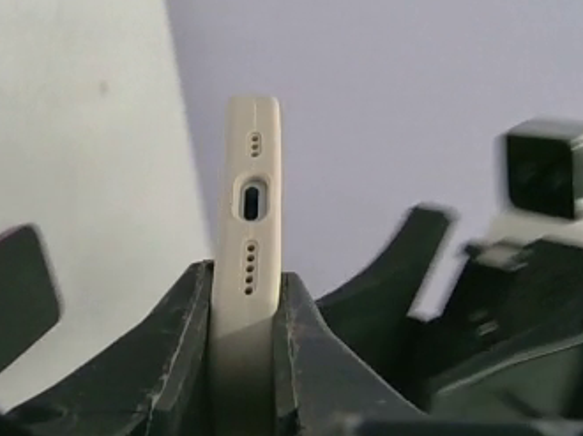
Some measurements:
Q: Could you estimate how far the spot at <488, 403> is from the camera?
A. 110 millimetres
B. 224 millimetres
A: B
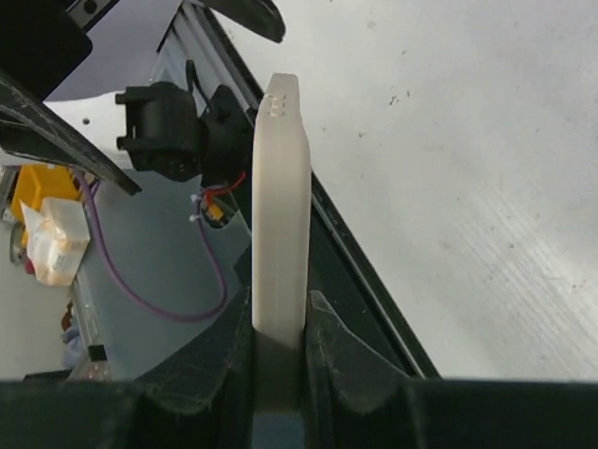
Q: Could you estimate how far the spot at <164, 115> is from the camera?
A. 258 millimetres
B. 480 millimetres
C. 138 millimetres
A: B
